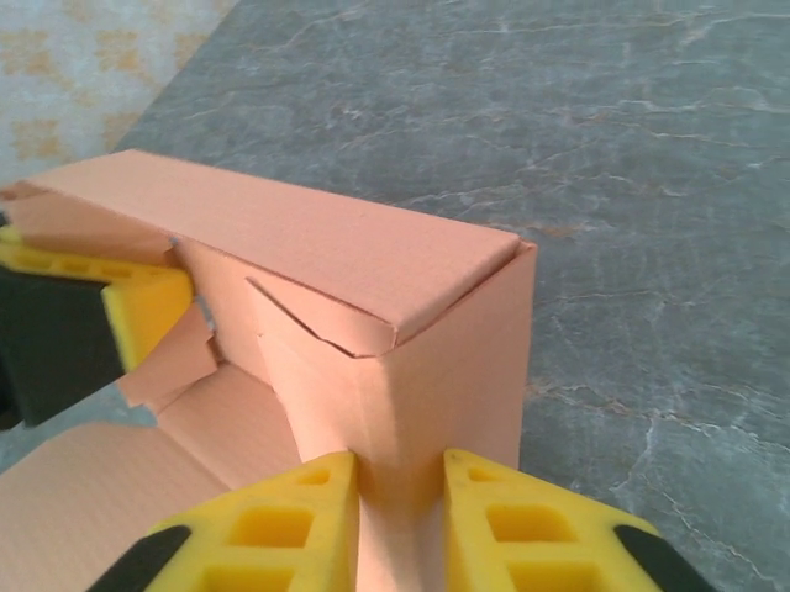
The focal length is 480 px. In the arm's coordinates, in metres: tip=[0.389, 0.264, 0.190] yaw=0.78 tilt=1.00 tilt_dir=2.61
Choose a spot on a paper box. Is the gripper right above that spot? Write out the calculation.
Paper box: pixel (368, 336)
Going straight down, the gripper lands at: (401, 473)
Gap right in the picture ~ 0.006 m (measured parallel to the ground, though from here the point appears left of the landing spot)
Gap up in the picture ~ 0.017 m
Picture right, in the arm's axes = (cos(yaw), sin(yaw)) = (cos(0.78), sin(0.78)) = (0.711, 0.703)
Picture up, in the arm's axes = (-sin(yaw), cos(yaw)) = (-0.703, 0.711)
Move = gap right * picture right + gap up * picture up = 0.006 * (0.711, 0.703) + 0.017 * (-0.703, 0.711) = (-0.008, 0.016) m
Target = tip + move = (0.389, 0.264) + (-0.008, 0.016) = (0.381, 0.280) m
Distance to move = sqrt((-0.008)**2 + 0.016**2) = 0.018 m
Lined up (within 0.02 m)? 0.018 < 0.02, so yes
